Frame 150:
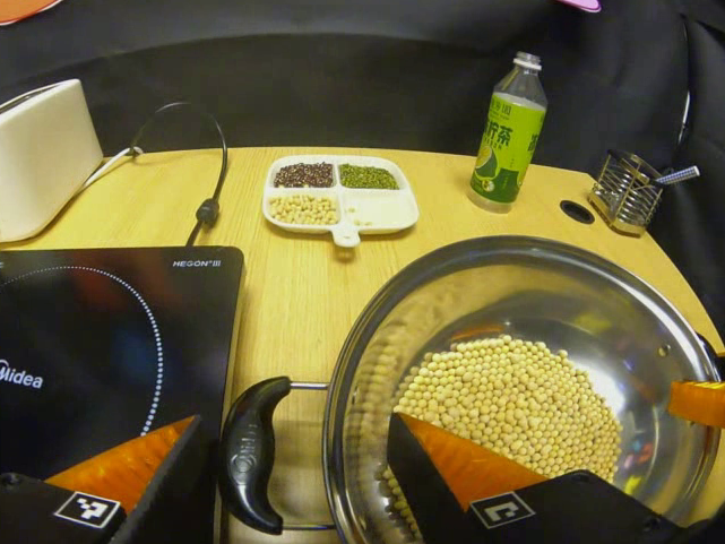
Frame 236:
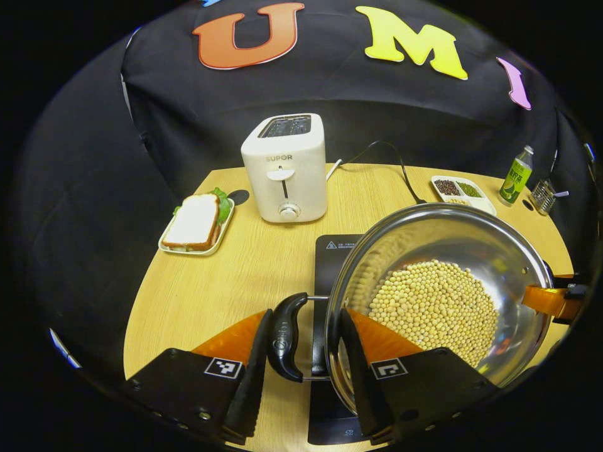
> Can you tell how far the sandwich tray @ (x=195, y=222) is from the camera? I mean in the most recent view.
30.9 centimeters
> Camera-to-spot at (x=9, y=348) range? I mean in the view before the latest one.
13.8 centimeters
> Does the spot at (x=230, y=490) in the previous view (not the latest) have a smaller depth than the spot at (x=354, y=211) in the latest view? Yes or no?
Yes
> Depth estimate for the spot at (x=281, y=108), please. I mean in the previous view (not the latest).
50.9 centimeters
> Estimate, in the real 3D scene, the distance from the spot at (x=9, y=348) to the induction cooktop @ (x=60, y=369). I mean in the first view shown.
5.1 centimeters
